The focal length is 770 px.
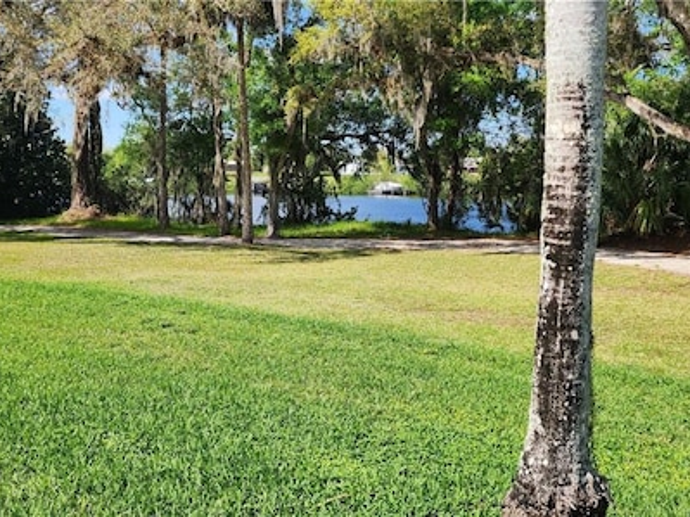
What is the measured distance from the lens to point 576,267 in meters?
2.56

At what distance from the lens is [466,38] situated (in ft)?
57.4

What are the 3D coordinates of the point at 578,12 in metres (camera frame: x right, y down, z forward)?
(0.74, -0.79, 2.52)

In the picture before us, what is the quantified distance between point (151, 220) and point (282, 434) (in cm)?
2243

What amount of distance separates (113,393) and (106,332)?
205 centimetres

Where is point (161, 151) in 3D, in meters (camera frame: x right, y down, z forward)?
(-5.52, -3.23, 22.81)

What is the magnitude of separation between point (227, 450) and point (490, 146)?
19.0 meters

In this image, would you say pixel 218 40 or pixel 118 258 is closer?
pixel 118 258

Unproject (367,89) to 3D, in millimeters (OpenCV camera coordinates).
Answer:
(545, -4207, 19186)

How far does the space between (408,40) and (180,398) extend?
14299 mm

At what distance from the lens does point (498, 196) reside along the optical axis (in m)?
21.9

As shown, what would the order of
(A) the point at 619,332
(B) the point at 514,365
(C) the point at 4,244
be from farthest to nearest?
(C) the point at 4,244 → (A) the point at 619,332 → (B) the point at 514,365

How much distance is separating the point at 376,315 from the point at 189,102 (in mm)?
16805

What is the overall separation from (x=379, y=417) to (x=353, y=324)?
10.3 feet

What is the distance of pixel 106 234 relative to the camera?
2133 cm

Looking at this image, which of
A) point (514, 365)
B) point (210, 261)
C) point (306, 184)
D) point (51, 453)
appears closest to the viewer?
point (51, 453)

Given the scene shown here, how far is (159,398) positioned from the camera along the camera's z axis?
14.7ft

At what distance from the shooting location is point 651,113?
11867 mm

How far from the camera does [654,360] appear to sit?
6411mm

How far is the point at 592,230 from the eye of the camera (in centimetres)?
255

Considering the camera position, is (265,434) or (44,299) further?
(44,299)

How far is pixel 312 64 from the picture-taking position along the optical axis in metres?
19.3
